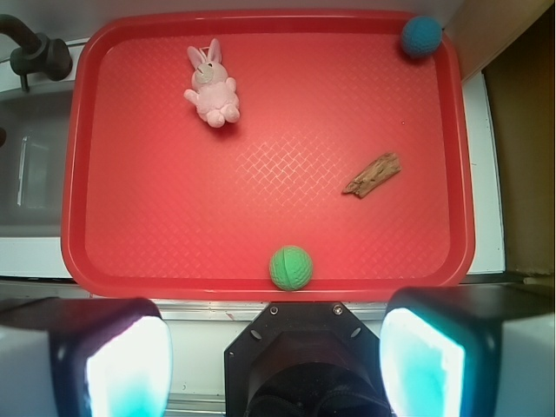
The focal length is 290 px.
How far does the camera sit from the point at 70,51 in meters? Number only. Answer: 0.326
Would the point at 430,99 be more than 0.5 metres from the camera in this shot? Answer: No.
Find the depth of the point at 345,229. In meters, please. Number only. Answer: 0.292
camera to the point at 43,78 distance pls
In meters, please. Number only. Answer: 0.321
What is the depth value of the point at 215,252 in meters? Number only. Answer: 0.294
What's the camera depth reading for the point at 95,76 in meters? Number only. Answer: 0.314
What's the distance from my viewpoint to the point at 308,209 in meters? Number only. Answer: 0.295
